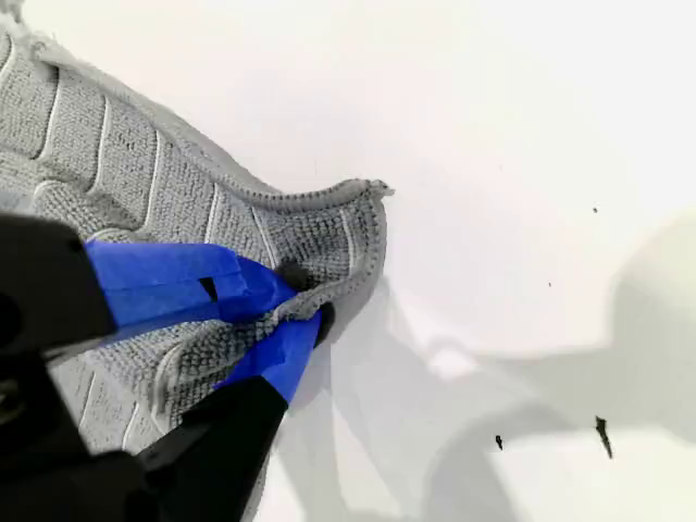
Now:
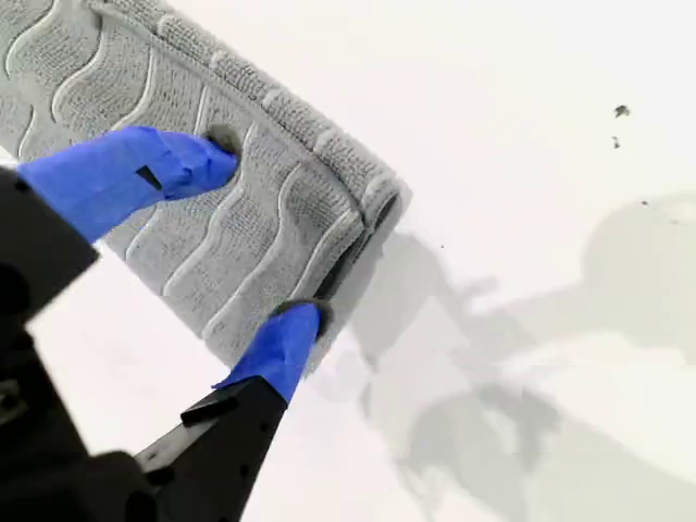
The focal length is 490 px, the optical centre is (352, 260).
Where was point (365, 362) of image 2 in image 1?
out of view
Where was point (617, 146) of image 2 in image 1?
out of view
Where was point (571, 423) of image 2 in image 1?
out of view
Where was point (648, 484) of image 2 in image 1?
out of view
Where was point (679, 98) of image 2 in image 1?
out of view
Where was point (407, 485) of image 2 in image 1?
out of view
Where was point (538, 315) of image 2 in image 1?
out of view
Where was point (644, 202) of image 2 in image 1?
out of view
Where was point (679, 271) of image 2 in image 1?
out of view
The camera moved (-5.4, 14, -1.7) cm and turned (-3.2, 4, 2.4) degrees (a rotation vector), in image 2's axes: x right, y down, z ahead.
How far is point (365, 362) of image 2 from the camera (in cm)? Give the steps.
Same point in image 1: out of view, so can't triangulate
Estimated depth ≈ 21.1 cm
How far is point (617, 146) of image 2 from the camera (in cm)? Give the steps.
Same point in image 1: out of view, so can't triangulate
Estimated depth ≈ 15.4 cm
